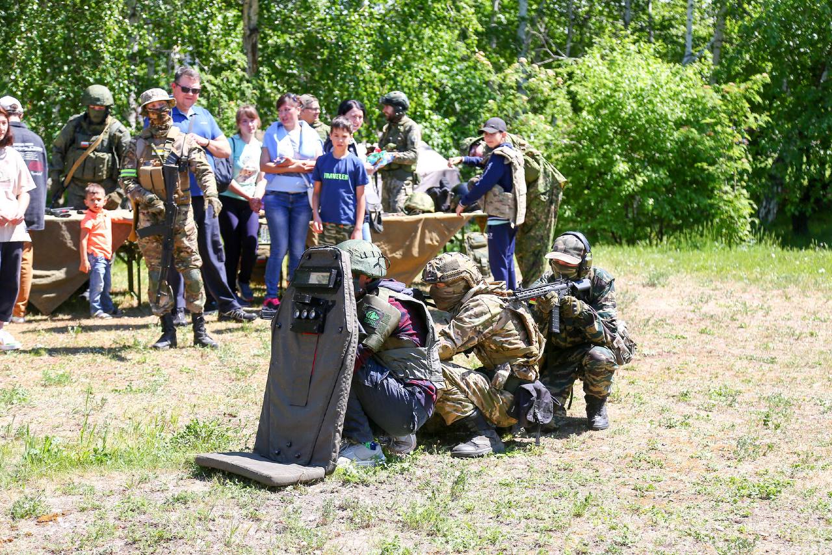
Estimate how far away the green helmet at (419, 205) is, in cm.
1086.7
